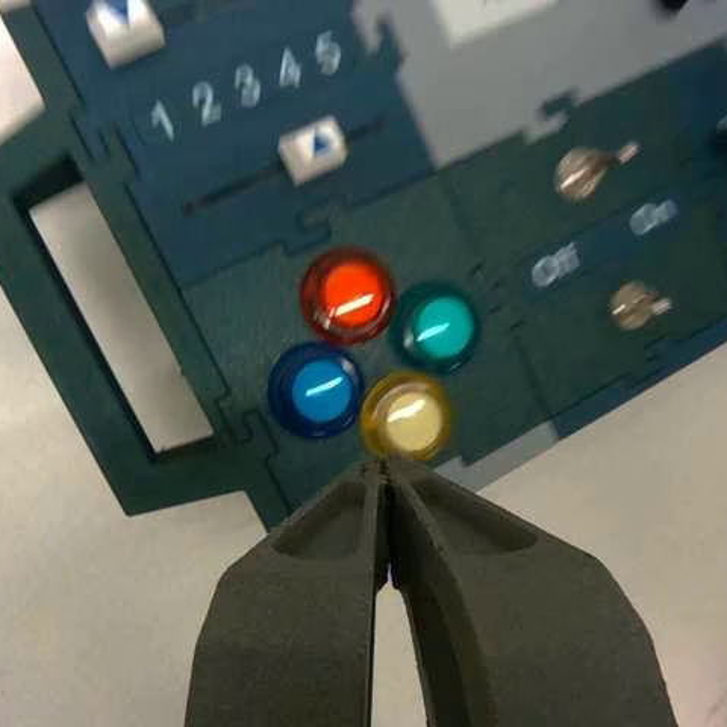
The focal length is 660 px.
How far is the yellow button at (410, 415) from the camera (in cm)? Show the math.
Physical span ~ 3.1 cm
Endpoints: (361, 415), (449, 415)
Span in the image = 449 - 361 = 88 px
Depth = focal length * physical span / span in the image = 660 * 3.1 / 88 = 23.2 cm
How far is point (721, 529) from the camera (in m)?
0.368
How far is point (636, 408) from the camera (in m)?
0.351
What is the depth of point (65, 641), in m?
0.289
